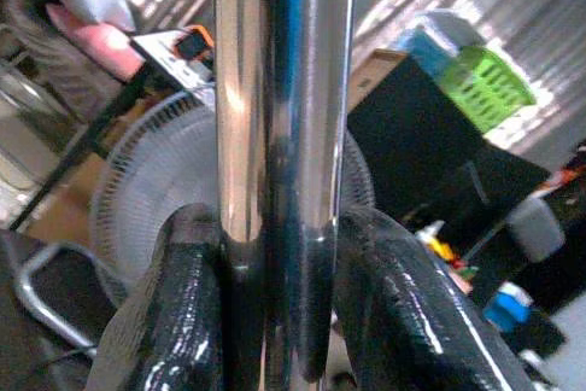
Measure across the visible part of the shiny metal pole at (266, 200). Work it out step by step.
Real size: about 1.9 cm
Edges: (220, 200), (337, 200)
Size in the image = 337 - 220 = 117 px
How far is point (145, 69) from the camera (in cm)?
98.7
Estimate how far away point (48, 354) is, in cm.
75.3
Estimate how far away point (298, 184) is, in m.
0.07
